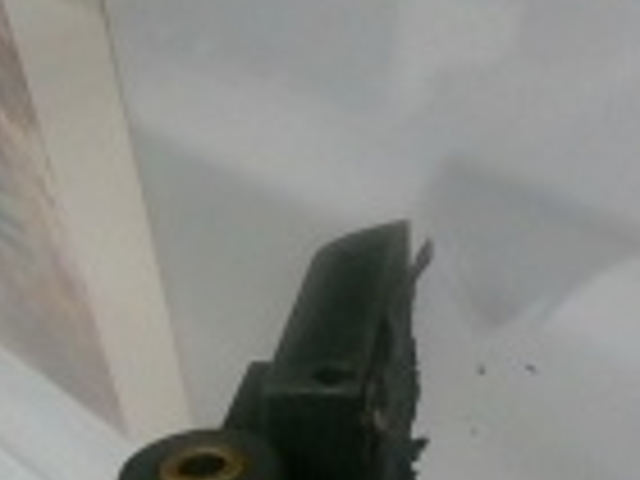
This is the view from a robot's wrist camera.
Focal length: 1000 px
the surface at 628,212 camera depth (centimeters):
7.6
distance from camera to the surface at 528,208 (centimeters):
8.2
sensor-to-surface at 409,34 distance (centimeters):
8.4
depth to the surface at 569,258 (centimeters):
8.1
